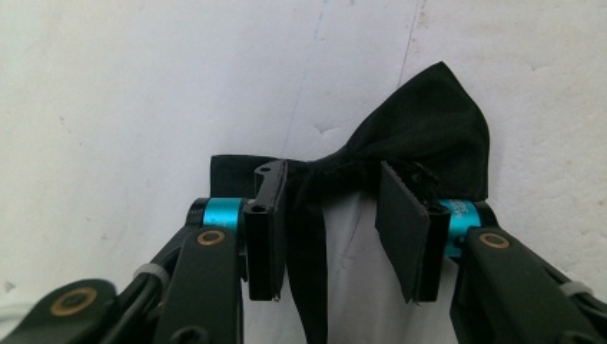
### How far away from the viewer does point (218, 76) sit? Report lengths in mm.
The camera is 136 millimeters from point (218, 76).

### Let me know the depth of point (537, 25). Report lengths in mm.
Roughly 109 millimeters.

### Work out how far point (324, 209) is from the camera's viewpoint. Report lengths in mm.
The camera is 120 millimeters from point (324, 209).

